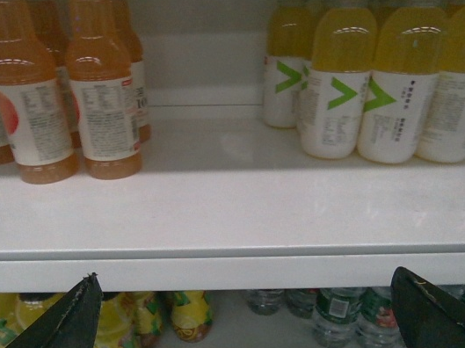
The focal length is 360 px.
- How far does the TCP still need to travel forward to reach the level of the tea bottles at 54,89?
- ~287 mm.
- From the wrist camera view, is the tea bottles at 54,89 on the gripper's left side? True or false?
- True.
